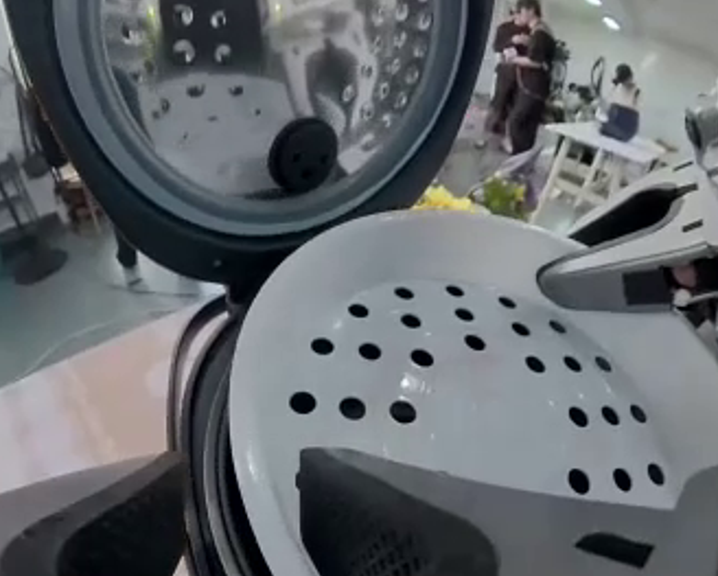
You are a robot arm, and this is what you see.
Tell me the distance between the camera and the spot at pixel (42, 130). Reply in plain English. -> Roughly 4.8 feet.
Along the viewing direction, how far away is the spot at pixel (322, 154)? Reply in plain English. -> Maybe 0.6 feet.
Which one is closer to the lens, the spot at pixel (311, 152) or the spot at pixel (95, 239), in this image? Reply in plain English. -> Pretty sure it's the spot at pixel (311, 152).
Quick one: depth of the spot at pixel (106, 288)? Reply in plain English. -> Estimated at 4.9 feet.
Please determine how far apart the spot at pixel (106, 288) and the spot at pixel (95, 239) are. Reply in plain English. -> About 2.1 feet, straight-line.
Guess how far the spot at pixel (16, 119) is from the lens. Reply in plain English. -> The spot at pixel (16, 119) sits about 4.5 feet away.
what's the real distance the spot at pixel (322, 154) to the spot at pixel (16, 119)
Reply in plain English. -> Close to 9.4 feet.
